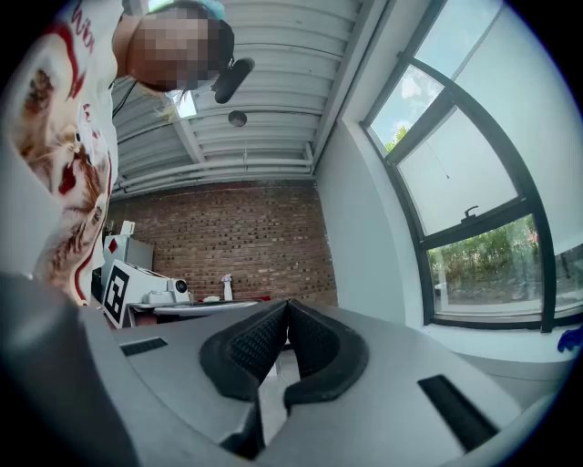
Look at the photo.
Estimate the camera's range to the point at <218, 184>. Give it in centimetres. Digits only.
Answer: 203.0
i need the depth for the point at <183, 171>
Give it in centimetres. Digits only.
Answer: 160.2
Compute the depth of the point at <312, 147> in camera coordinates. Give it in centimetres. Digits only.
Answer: 201.1
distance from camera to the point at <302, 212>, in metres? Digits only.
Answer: 2.133
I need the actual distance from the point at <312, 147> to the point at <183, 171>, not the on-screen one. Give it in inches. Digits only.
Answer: 78.7
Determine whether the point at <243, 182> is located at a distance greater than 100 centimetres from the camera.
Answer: Yes
